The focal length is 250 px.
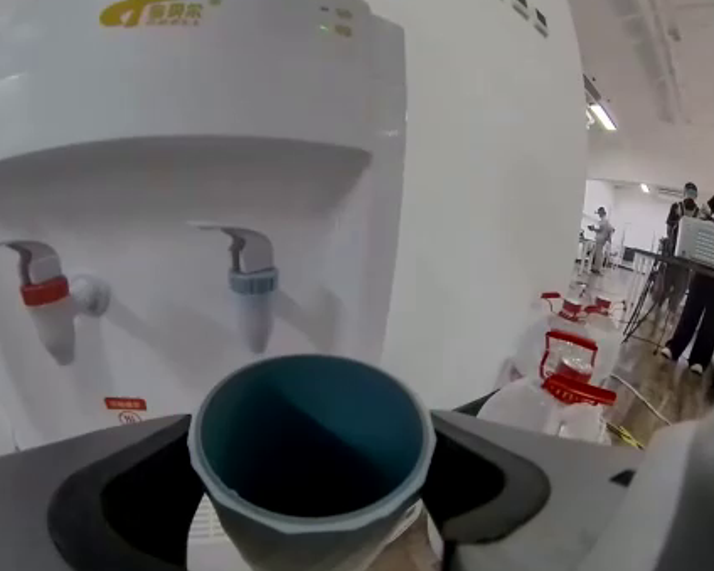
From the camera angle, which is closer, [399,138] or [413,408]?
[413,408]

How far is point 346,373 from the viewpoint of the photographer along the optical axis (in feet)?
0.323

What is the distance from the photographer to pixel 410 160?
0.485m

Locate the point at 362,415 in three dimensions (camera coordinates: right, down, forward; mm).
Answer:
(4, 53, 97)

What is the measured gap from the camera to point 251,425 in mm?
88

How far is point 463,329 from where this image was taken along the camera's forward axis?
2.303ft

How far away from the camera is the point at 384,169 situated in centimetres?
15.0

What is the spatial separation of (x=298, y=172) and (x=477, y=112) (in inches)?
24.75

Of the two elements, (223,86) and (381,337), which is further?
(381,337)

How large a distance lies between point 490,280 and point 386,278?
0.641m

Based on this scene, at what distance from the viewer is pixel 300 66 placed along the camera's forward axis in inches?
4.16

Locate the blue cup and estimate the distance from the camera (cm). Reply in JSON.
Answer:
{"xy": [309, 453], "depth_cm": 10.1}

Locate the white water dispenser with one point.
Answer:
(192,105)

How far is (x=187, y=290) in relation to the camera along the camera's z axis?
0.478 ft

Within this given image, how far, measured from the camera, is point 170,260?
0.135 meters

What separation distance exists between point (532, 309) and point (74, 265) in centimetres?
113.2

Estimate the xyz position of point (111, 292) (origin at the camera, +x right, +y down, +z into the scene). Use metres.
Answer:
(-0.159, 0.005, 0.120)

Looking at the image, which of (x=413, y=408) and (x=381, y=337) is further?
(x=381, y=337)

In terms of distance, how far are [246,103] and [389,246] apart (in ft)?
0.388
